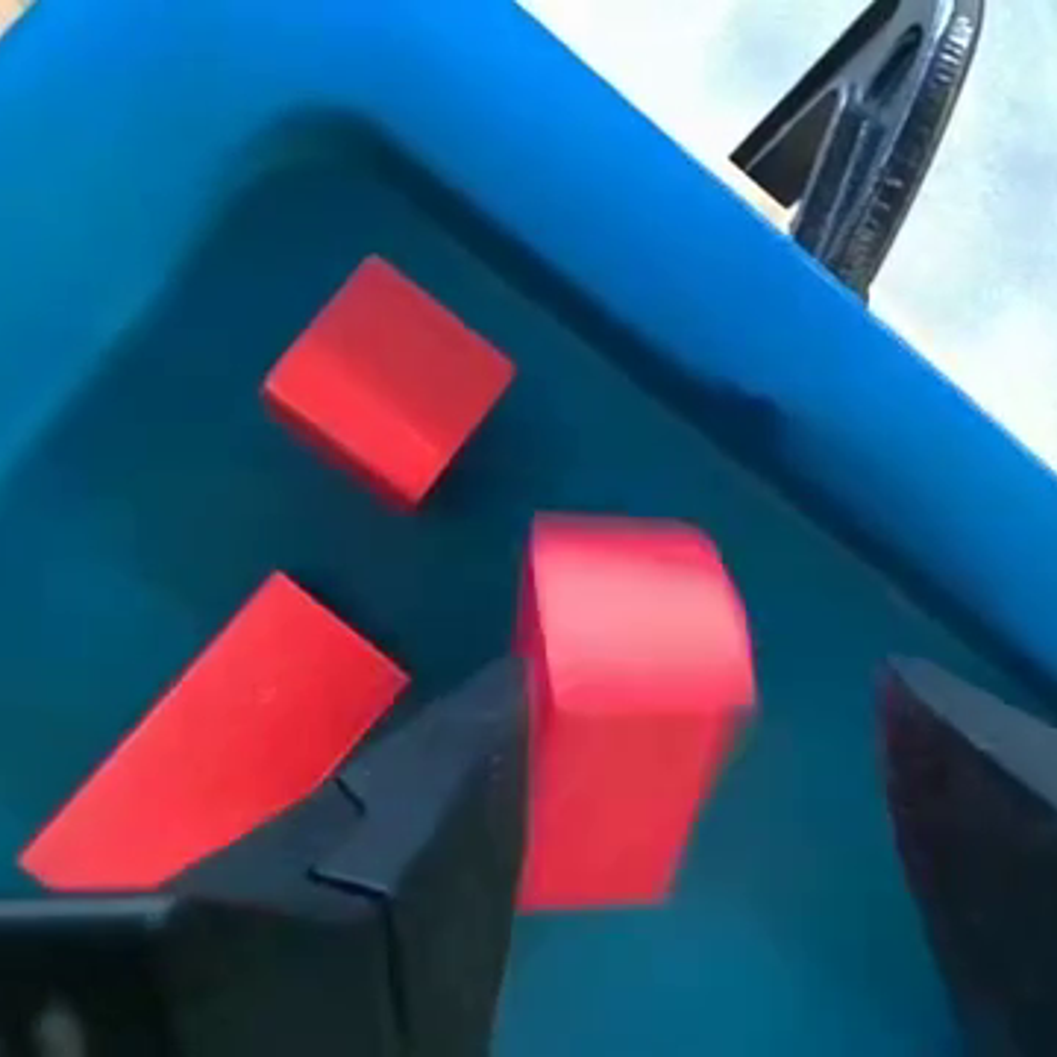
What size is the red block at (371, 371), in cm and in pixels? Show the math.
Real size ≈ 3.1 cm
Edge pixels: (311, 324), (462, 441)
Size in the image = sqrt((462 - 311)^2 + (441 - 324)^2) = 191 px
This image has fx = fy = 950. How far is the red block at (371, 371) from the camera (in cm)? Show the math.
Depth = focal length * real size / size in the image = 950 * 3.1 / 191 = 15.4 cm
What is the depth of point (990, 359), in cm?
124.5
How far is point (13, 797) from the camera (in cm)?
16.5
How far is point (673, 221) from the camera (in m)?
0.15
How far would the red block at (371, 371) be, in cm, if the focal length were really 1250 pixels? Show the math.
Depth = focal length * real size / size in the image = 1250 * 3.1 / 191 = 20.3 cm
